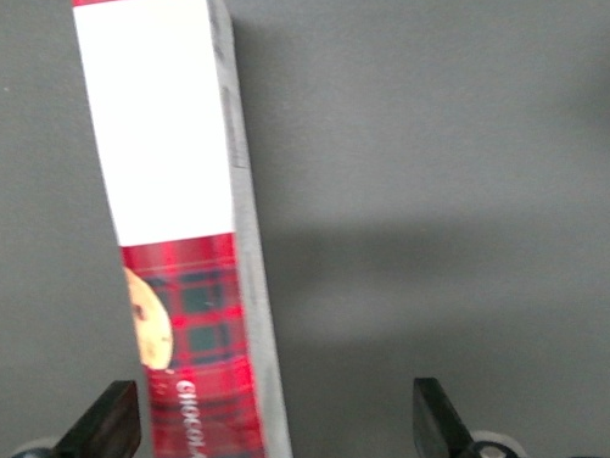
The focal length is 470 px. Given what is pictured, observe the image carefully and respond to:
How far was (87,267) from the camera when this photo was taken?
0.739 feet

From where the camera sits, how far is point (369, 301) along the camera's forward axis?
0.759 ft

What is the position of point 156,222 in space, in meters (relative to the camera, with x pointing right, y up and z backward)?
(-0.042, 0.002, -0.133)

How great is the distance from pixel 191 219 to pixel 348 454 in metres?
0.168

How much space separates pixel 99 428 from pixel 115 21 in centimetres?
10.7

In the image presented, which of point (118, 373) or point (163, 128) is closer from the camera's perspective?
point (163, 128)

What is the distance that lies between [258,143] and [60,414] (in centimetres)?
16.3

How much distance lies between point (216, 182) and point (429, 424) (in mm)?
87

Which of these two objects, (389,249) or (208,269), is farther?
(389,249)

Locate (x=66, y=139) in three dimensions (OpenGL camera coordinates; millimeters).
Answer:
(-111, 42, -219)

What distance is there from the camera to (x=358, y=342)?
0.233 meters

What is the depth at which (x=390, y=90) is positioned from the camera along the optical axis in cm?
22.0

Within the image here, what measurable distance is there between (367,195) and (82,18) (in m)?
0.139

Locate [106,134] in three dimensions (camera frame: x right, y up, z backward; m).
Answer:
(-0.055, 0.026, -0.130)

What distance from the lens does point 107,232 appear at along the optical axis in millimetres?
225

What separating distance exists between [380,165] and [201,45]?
0.116 metres

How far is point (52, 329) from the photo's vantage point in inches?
8.92

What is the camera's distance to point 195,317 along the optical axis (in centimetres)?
13.6

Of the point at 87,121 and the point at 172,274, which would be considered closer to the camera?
the point at 172,274

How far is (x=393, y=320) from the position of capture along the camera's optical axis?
0.233m

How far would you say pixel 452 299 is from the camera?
233mm
